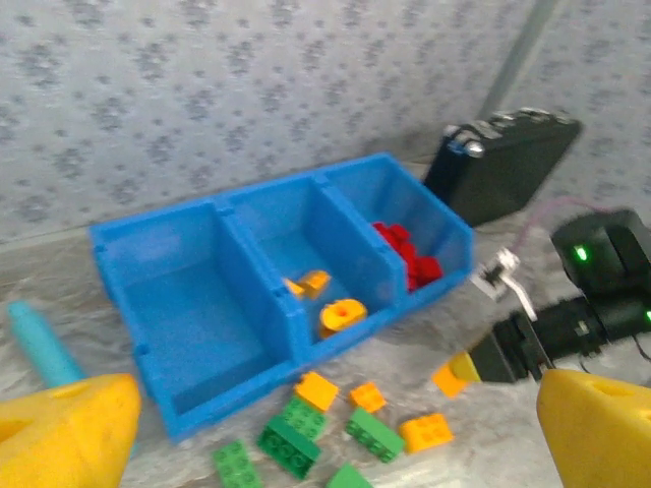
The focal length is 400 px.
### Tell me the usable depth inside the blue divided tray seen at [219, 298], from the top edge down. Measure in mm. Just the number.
106

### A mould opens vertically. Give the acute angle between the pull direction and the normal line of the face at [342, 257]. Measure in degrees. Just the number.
89

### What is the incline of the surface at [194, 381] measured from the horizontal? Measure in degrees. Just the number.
1

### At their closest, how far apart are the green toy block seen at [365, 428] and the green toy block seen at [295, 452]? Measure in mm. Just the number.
46

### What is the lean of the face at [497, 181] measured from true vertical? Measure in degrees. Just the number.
0

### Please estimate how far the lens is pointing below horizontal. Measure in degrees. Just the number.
46

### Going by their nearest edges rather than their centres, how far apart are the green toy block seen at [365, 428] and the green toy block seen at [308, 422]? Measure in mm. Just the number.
23

